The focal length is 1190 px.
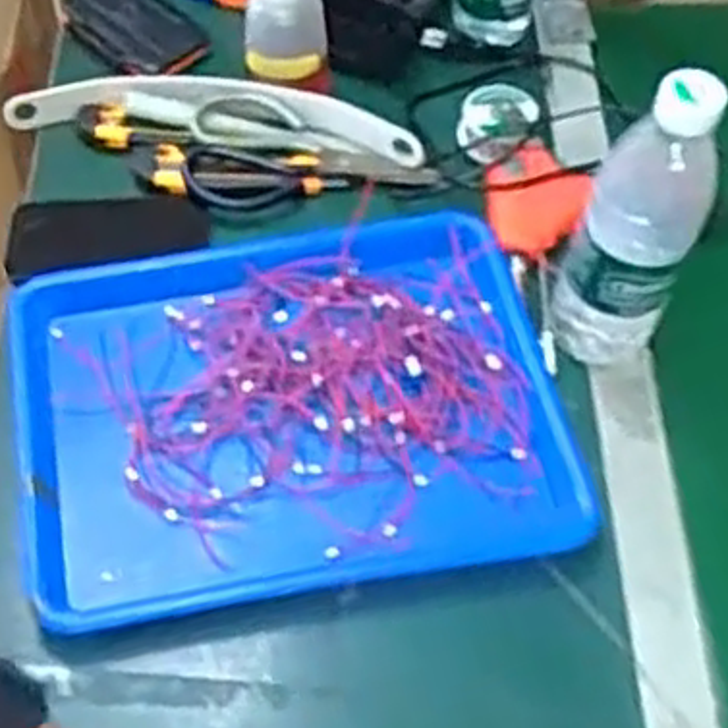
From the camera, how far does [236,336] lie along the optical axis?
78.1 cm

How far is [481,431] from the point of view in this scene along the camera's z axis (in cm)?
75.8

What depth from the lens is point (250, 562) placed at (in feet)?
2.351

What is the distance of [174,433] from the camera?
750 mm

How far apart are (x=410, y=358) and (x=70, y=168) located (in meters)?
0.307

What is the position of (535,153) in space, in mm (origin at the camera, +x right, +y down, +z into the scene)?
(122, -150, 856)

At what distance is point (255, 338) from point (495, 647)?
0.239 metres

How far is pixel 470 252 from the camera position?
2.679ft

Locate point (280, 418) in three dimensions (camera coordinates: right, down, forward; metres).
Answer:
(-0.053, 0.034, 0.758)

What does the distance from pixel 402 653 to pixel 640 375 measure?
0.246 m

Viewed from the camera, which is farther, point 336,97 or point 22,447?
point 336,97

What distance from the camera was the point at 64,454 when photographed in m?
0.729

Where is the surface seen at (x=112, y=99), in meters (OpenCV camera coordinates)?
(-0.191, -0.202, 0.884)

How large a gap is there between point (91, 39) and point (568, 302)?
447 millimetres

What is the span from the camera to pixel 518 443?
2.491 ft

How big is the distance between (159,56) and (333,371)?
34.8 cm

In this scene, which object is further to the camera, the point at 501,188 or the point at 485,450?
the point at 501,188

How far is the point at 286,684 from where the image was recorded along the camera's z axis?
68.5 cm

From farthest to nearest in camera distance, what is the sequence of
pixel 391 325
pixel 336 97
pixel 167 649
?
pixel 336 97 > pixel 391 325 > pixel 167 649

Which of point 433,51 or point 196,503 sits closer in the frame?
point 196,503

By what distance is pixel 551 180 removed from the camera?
0.843 m

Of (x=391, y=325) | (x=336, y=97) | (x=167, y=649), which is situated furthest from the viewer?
(x=336, y=97)

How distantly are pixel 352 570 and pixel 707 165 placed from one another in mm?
300
